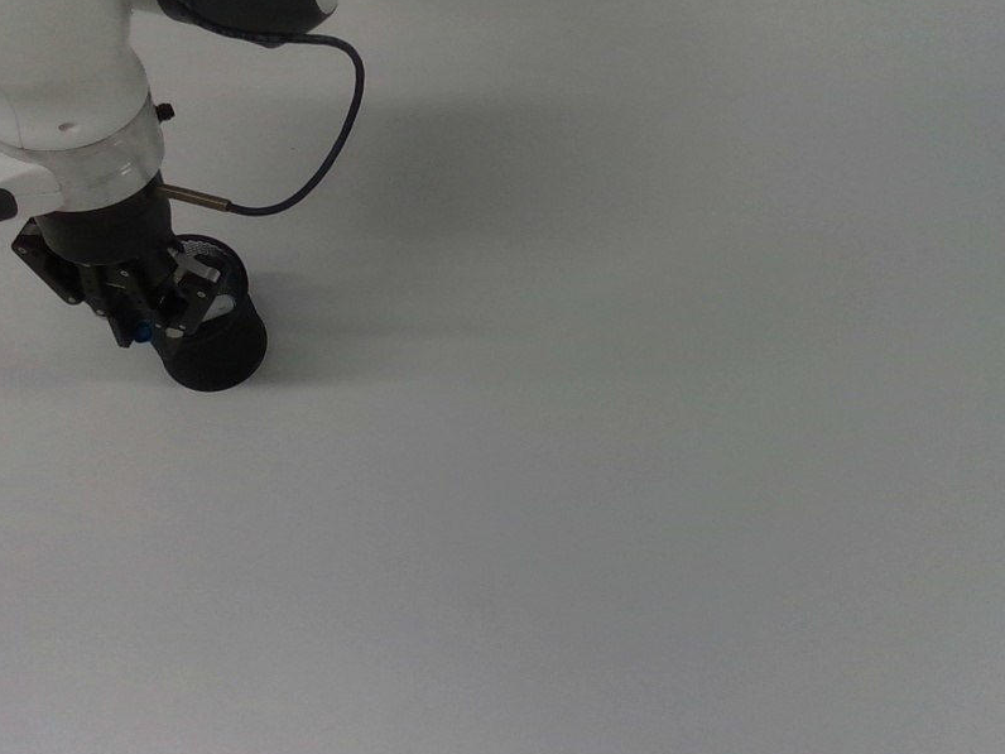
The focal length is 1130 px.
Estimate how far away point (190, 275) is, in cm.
69.9
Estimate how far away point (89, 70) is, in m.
0.542
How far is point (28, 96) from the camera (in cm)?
54.2
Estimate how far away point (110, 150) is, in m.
0.586
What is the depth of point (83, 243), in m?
0.639
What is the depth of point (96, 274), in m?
0.703
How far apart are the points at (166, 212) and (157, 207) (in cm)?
1.5
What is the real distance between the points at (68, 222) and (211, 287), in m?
0.097
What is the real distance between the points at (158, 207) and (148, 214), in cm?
0.9
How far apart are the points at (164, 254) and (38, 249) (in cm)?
9.3
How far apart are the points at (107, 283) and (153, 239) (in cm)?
8.5
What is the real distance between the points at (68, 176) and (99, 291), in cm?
14.6
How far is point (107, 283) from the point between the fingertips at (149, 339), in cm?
6.6
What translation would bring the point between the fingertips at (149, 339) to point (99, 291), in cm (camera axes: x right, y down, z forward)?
-0.9, -3.1, -6.7
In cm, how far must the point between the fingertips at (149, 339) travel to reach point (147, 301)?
8.1
